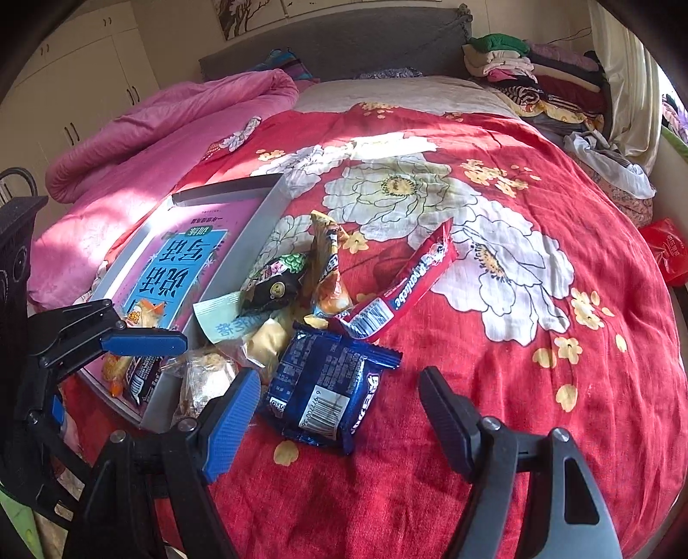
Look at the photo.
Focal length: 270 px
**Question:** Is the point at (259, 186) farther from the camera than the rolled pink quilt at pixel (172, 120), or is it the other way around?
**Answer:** The rolled pink quilt at pixel (172, 120), it's more distant.

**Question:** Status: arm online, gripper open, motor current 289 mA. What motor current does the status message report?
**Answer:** 289 mA

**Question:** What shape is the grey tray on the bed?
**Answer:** The grey tray is rectangular.

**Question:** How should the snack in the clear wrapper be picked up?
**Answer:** Gently, without squeezing it hard.

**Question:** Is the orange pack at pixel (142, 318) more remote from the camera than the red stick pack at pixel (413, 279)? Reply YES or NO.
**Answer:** YES.

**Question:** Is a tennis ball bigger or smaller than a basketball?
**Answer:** A tennis ball is smaller than a basketball.

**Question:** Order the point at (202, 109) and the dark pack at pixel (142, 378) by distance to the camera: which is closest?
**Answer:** the dark pack at pixel (142, 378)

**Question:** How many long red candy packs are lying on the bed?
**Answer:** There is one long red candy pack on the bed.

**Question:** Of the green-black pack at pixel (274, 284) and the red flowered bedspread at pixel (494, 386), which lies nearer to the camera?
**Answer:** The red flowered bedspread is closer.

